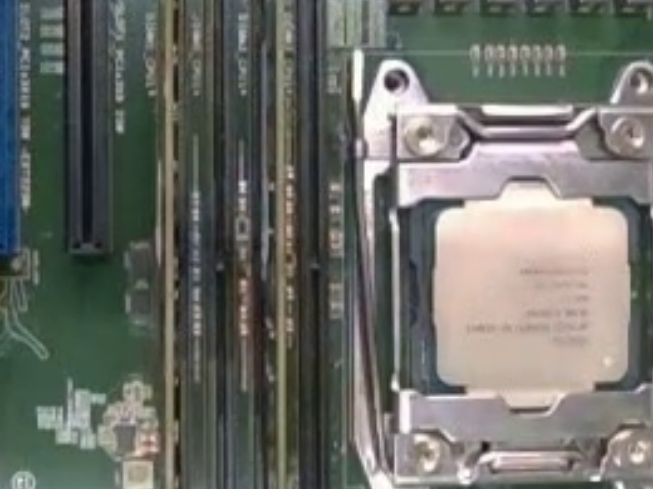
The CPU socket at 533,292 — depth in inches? roughly 8.7 inches
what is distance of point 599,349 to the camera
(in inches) roughly 8.8 inches
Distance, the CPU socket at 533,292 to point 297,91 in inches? roughly 2.7 inches
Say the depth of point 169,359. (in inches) roughly 8.0 inches
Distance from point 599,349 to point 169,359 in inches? roughly 3.7 inches
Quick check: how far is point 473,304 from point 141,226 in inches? roughly 2.9 inches
